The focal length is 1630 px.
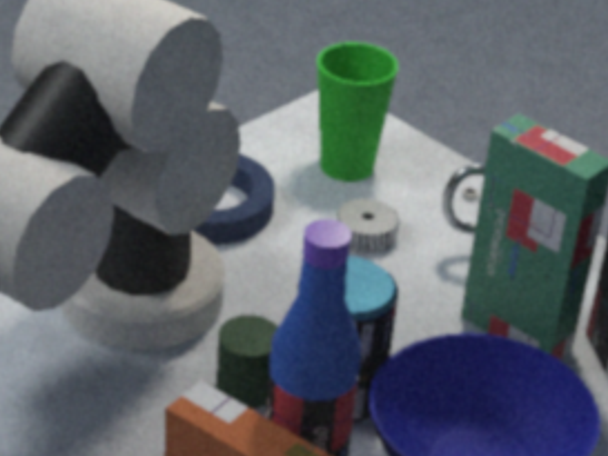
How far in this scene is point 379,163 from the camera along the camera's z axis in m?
1.515

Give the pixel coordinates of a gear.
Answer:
(370,225)

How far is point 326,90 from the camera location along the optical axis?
1.434 meters

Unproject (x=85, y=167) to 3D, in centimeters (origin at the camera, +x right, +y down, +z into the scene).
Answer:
(-15.1, -4.1, 112.5)

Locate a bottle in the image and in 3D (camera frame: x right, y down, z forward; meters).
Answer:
(317, 348), at (0.009, 0.078, 1.057)

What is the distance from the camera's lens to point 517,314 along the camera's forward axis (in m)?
1.292

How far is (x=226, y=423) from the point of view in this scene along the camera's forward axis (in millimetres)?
1084

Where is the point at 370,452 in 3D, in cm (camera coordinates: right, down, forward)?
(5.0, 16.7, 120.4)

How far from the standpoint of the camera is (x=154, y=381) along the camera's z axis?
4.103 feet

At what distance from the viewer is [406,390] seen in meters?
1.218

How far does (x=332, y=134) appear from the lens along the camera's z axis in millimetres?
1457

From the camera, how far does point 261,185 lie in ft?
4.696
